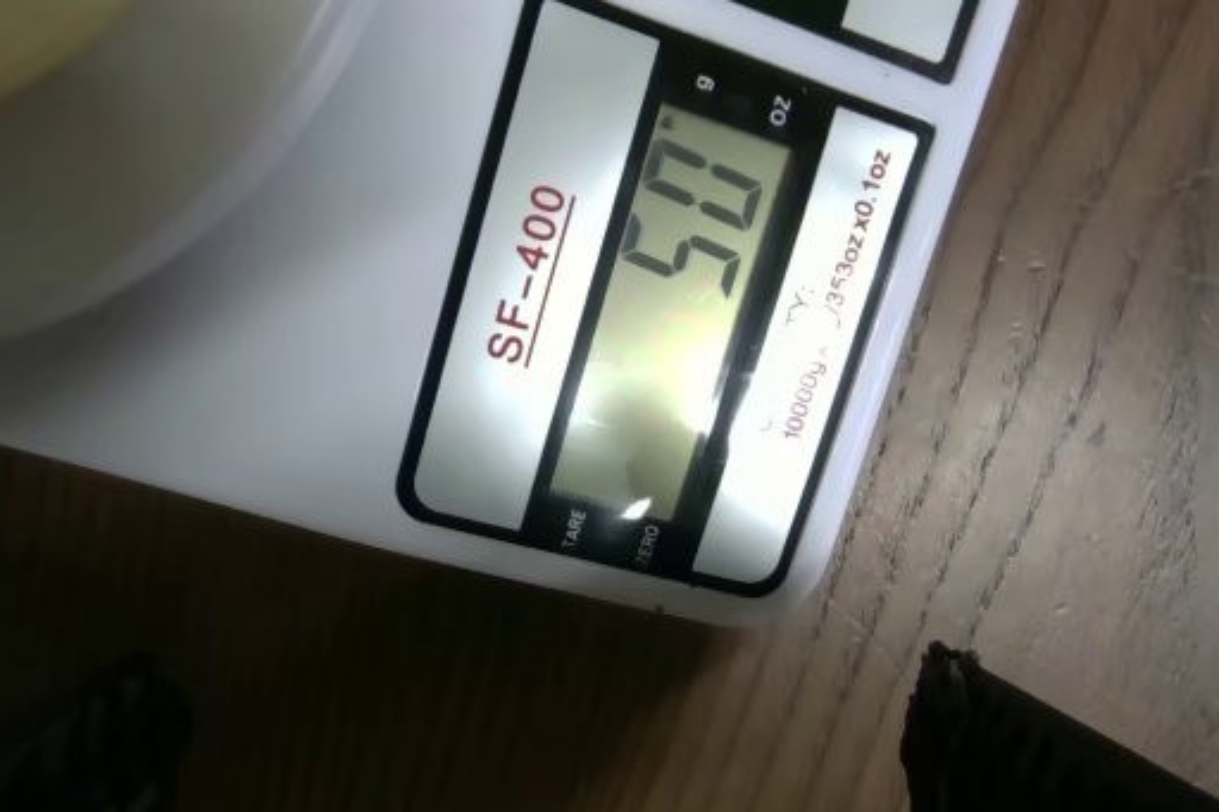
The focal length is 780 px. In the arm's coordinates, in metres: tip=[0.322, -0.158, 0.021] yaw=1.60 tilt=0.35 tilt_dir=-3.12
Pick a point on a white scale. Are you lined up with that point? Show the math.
White scale: pixel (515, 353)
Going straight down, the gripper lands at: (546, 617)
Offset right in the image ≈ -0.004 m
Offset up in the image ≈ 0.043 m
Image right, in the arm's axes = (cos(yaw), sin(yaw)) = (cos(1.60), sin(1.60)) = (-0.029, 1.000)
Image up, in the arm's axes = (-sin(yaw), cos(yaw)) = (-1.000, -0.029)
Move = offset right × image right + offset up × image up = -0.004 × (-0.029, 1.000) + 0.043 × (-1.000, -0.029) = (-0.043, -0.005) m
Target = tip + move = (0.322, -0.158) + (-0.043, -0.005) = (0.279, -0.163) m
Length of the move = √((-0.043)² + (-0.005)²) = 0.043 m
Lined up (within 0.02 m)? 0.043 ≥ 0.02, so no
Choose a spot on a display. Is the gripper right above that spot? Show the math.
Display: pixel (710, 177)
Going straight down, the gripper lands at: (546, 617)
Offset right in the image ≈ 0.021 m
Offset up in the image ≈ 0.066 m
Image right, in the arm's axes = (cos(yaw), sin(yaw)) = (cos(1.60), sin(1.60)) = (-0.029, 1.000)
Image up, in the arm's axes = (-sin(yaw), cos(yaw)) = (-1.000, -0.029)
Move = offset right × image right + offset up × image up = 0.021 × (-0.029, 1.000) + 0.066 × (-1.000, -0.029) = (-0.067, 0.019) m
Target = tip + move = (0.322, -0.158) + (-0.067, 0.019) = (0.255, -0.139) m
Length of the move = √((-0.067)² + 0.019²) = 0.070 m
Lined up (within 0.02 m)? 0.070 ≥ 0.02, so no
